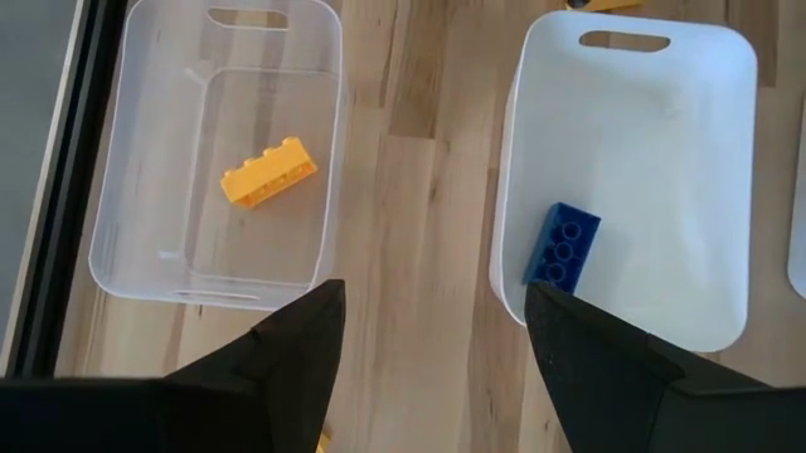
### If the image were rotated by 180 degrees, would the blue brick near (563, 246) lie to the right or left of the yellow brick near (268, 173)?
left

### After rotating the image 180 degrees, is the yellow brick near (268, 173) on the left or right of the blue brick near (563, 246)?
right

